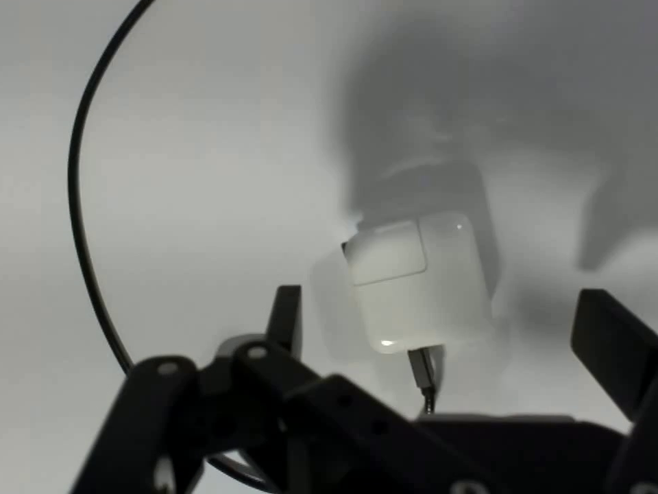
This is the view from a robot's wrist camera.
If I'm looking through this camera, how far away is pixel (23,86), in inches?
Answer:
9 inches
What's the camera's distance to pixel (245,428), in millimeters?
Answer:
116 millimeters
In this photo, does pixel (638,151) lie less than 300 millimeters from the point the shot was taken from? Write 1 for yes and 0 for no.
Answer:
1
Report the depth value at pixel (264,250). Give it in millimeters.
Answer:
217 millimeters
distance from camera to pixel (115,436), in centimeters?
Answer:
9 centimeters
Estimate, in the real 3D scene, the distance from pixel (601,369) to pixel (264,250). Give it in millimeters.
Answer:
135 millimeters
